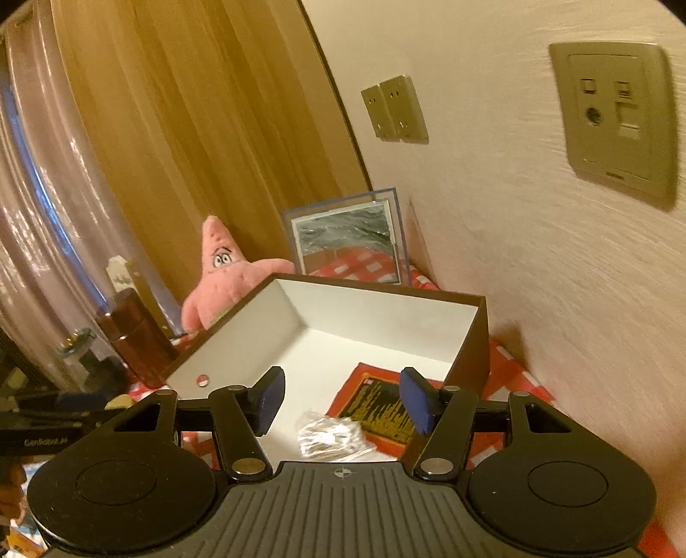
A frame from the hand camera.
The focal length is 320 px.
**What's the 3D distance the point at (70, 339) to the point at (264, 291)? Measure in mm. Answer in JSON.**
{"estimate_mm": 500}

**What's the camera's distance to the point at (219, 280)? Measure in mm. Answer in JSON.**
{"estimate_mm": 543}

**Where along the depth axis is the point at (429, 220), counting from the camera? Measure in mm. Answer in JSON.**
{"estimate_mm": 462}

